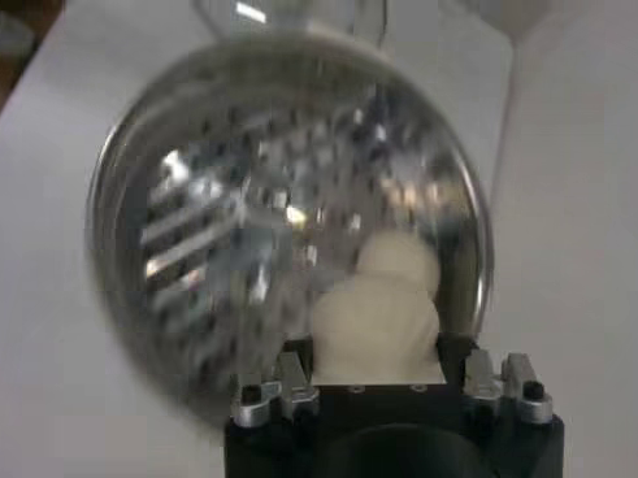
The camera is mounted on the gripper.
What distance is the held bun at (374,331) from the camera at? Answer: Its depth is about 227 mm.
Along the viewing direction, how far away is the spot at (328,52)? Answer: Maybe 337 mm.
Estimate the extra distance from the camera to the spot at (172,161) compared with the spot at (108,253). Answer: By about 63 mm.
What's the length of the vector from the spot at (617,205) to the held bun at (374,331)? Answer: That's roughly 391 mm.
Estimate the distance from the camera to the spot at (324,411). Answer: Roughly 154 mm from the viewpoint.
